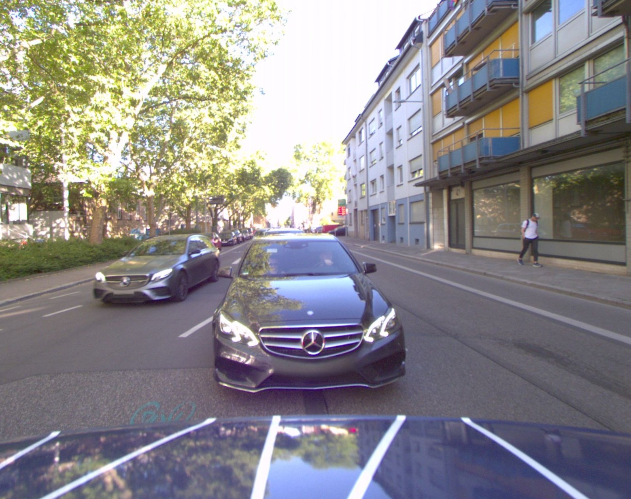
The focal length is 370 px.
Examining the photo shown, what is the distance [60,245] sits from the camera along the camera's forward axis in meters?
15.6

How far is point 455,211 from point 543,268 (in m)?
6.75

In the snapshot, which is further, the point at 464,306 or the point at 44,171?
the point at 44,171

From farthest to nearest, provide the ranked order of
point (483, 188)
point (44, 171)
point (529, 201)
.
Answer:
point (44, 171)
point (483, 188)
point (529, 201)

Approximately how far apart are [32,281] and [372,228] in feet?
96.5

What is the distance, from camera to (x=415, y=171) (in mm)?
24433

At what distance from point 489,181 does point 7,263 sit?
18.5 metres

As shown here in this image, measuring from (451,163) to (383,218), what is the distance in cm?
1668

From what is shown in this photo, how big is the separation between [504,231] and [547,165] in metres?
5.44

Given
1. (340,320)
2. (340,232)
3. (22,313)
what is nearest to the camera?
(340,320)

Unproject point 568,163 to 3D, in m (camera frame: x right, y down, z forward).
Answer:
(7.53, -2.62, 11.93)

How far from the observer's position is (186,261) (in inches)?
341

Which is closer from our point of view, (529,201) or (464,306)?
(464,306)

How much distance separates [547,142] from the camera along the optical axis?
12.8 metres

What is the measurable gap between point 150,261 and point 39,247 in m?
9.72

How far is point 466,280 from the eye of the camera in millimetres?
11808

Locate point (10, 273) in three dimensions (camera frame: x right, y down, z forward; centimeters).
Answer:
(-1002, 78, 1111)

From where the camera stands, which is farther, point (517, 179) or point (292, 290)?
point (517, 179)

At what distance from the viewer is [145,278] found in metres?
7.27

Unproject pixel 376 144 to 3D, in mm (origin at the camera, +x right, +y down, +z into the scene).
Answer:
(5259, -9480, 33608)

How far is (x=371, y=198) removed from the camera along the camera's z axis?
3609 cm

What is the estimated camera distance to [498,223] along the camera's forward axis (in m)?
17.7

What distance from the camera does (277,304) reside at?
376 cm
